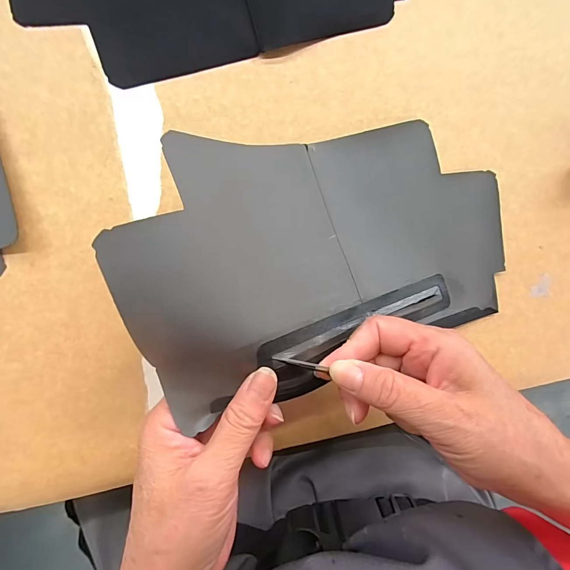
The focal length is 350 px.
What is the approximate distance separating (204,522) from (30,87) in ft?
0.935

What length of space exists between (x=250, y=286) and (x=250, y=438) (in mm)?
81

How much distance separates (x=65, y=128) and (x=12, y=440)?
0.217 meters

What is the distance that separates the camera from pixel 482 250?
0.937 feet

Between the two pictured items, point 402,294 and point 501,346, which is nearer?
point 402,294

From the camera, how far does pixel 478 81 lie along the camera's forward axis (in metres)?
0.279

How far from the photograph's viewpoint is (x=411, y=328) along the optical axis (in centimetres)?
20.2

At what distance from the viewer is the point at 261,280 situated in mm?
198

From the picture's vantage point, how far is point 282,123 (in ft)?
0.851

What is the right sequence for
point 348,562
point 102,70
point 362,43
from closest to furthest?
point 348,562 < point 102,70 < point 362,43

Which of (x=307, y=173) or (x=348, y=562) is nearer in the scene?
(x=348, y=562)

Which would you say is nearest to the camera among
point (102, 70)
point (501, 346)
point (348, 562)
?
point (348, 562)

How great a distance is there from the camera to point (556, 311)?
11.83 inches

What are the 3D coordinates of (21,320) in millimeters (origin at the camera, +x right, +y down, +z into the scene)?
(-181, 24, 240)

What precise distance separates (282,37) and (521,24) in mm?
195

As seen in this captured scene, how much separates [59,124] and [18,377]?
0.576 feet

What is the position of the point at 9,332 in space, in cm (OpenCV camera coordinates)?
(-18.9, 3.3, 24.0)

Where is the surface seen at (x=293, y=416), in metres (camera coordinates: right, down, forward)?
(0.006, 0.104, 0.276)

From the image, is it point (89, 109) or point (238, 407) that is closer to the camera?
point (238, 407)

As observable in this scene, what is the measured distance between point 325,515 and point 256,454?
3.84 inches

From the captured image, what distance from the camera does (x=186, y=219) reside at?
0.173 meters

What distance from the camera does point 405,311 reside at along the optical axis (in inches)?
10.25

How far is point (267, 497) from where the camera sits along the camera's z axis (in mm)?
273
